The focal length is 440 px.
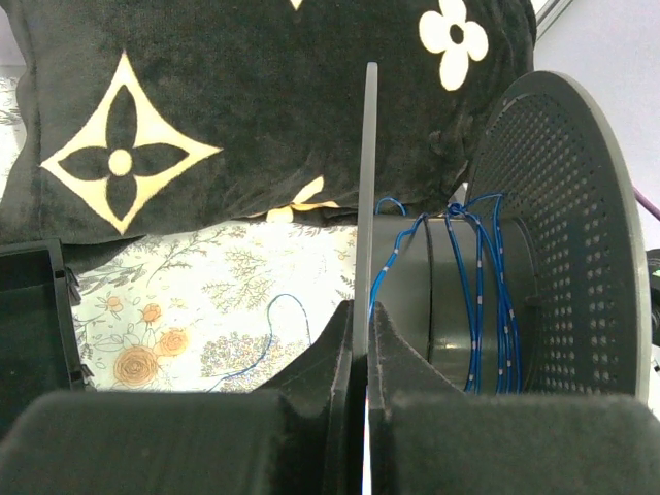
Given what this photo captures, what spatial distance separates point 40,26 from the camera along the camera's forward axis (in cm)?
39.4

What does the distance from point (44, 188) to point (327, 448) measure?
462 mm

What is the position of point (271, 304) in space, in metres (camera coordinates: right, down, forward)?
(-0.066, 0.067, 0.527)

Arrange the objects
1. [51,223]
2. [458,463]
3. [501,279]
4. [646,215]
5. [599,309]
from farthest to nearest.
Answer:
1. [646,215]
2. [51,223]
3. [501,279]
4. [599,309]
5. [458,463]

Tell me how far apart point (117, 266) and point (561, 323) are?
0.469 metres

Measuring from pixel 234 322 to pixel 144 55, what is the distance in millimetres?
276

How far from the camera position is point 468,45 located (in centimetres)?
49.0

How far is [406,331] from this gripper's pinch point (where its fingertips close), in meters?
0.017

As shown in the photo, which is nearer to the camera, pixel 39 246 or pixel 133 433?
pixel 133 433

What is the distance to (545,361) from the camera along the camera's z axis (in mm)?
134

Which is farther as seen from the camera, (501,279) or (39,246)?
(39,246)

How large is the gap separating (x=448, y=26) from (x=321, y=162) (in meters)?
0.207

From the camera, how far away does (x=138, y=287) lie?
48.9cm

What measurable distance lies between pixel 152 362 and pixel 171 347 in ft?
0.076

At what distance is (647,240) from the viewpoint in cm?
72.4

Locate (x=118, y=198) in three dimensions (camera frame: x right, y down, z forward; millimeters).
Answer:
(-193, -45, 424)

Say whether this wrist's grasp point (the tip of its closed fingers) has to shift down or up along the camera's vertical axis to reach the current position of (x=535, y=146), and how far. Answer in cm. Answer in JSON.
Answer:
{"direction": "up", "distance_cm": 5.6}

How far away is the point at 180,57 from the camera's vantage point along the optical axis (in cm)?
38.3

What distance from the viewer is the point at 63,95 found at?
397 mm

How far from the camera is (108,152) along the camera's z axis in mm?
400

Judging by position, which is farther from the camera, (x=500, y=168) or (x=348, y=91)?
(x=348, y=91)

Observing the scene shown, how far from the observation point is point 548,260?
13.5 cm

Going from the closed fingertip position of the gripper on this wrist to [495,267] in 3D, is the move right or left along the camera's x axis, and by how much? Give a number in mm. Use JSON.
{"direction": "right", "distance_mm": 47}

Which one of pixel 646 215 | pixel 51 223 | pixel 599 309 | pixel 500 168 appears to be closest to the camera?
pixel 599 309

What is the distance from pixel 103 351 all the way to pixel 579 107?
46.5 cm

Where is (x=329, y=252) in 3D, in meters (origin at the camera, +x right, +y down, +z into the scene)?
(0.001, 0.006, 0.581)

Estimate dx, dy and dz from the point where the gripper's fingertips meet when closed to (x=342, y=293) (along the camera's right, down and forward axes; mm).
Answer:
(6, 38, 414)
